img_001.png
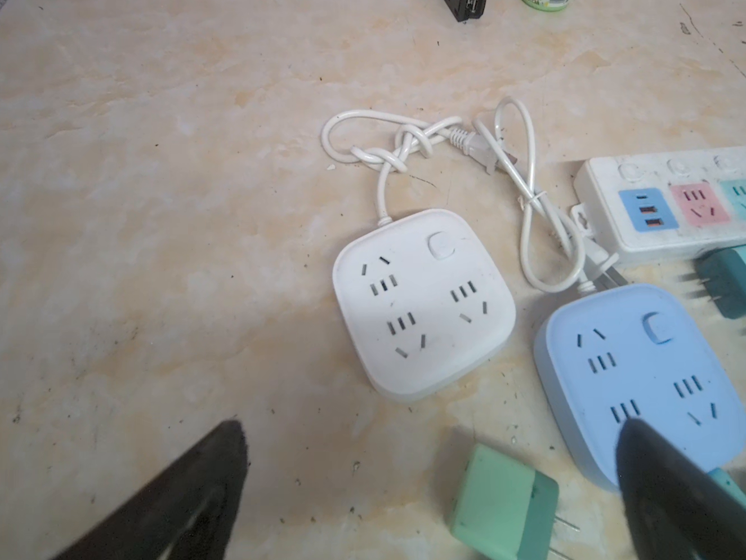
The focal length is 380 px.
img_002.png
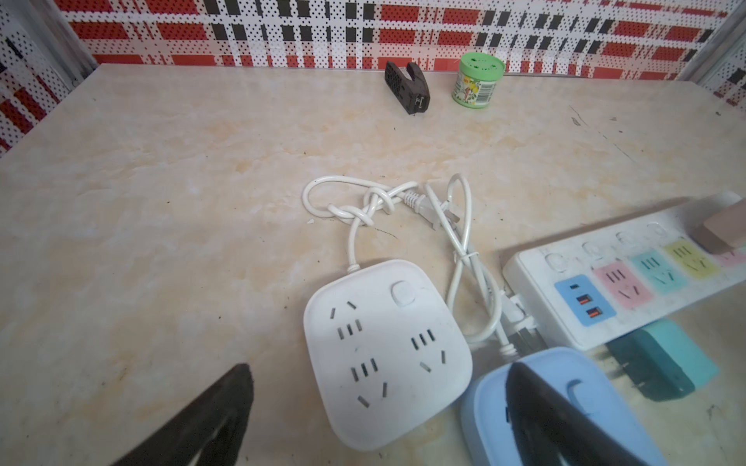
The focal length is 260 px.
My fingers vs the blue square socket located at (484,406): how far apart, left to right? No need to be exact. About 0.06 m right, I think.
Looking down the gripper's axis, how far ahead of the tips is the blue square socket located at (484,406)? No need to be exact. Around 0.03 m forward.
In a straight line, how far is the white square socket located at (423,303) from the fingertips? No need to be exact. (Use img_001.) I estimate 0.13 m.
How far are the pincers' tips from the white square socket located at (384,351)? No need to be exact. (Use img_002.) Close to 0.08 m.
